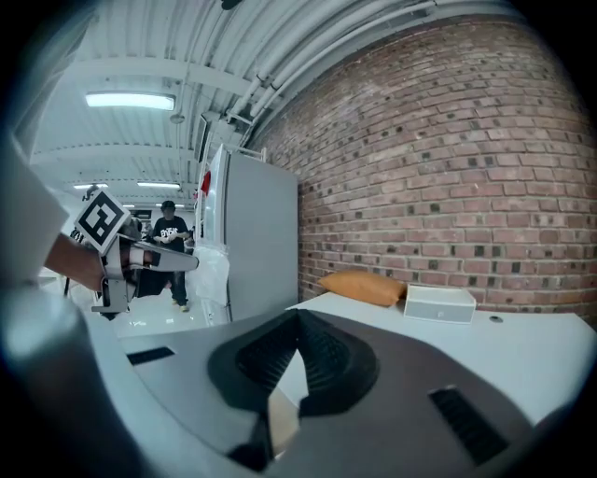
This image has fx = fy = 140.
Which is nearest the camera out of the surface at (287,232) and the surface at (368,171)? The surface at (368,171)
Which is nearest the camera out of the surface at (277,246) and the surface at (422,218)? The surface at (422,218)
Which is nearest the camera out of the surface at (316,272) and the surface at (366,174)? The surface at (366,174)
Say the depth of the surface at (242,229). 0.716 metres
How far would I have to move to get from the surface at (422,218) to the surface at (287,232) in a straight line? 0.752 metres
Measure the surface at (366,174) to the surface at (368,171), straight line. 0.021 metres
Please estimate how far the surface at (316,272) lies from the surface at (277,246). 0.322 metres
